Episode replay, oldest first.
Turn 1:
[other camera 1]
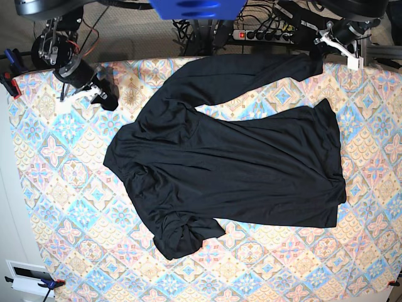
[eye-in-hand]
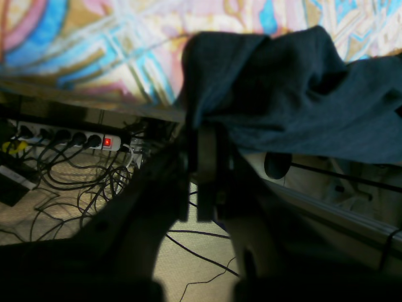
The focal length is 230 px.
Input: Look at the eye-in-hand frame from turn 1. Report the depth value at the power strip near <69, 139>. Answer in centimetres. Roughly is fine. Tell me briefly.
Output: About 68 centimeters from the camera.
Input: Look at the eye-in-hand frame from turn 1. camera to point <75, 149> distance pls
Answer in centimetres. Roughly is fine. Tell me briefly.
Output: It's 74 centimeters away.
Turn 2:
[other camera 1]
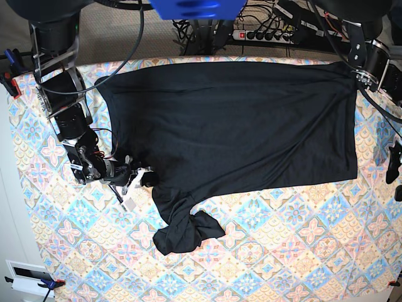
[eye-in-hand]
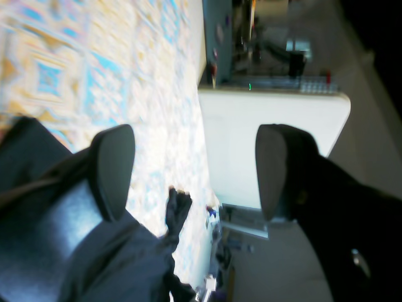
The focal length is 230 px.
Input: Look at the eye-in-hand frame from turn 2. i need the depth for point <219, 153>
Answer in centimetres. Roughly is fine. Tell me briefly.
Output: Roughly 93 centimeters.
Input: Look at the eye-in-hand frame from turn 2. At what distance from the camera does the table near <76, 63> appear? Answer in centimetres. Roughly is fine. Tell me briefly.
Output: About 24 centimeters from the camera.
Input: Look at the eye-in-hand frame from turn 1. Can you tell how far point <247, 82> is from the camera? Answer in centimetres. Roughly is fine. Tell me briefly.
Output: 11 centimeters.
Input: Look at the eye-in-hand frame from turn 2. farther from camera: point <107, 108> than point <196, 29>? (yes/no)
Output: No.
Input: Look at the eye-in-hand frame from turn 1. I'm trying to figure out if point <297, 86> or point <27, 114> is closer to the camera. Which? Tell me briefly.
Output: Point <297, 86> sits closer.
